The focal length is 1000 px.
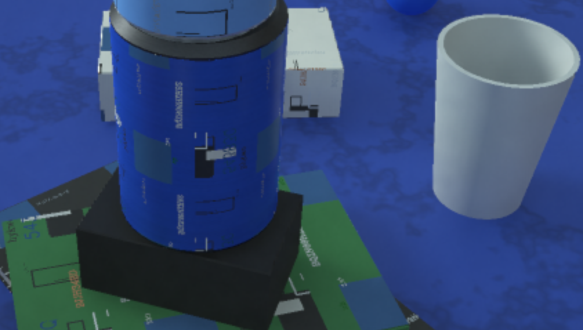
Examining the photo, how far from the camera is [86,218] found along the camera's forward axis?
1.524 ft

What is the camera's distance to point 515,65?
0.573 m

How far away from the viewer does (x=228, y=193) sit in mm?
428

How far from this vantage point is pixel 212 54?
0.383 m

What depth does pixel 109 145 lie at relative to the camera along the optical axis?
609mm

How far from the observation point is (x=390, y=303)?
1.604ft

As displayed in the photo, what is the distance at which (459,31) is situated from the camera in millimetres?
557

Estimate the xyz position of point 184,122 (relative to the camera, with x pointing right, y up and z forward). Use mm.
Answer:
(-43, 17, 401)

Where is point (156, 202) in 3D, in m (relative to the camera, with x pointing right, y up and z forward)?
(-0.059, -0.016, 0.432)

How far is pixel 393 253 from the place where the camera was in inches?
21.56

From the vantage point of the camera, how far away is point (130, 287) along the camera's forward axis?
474 mm
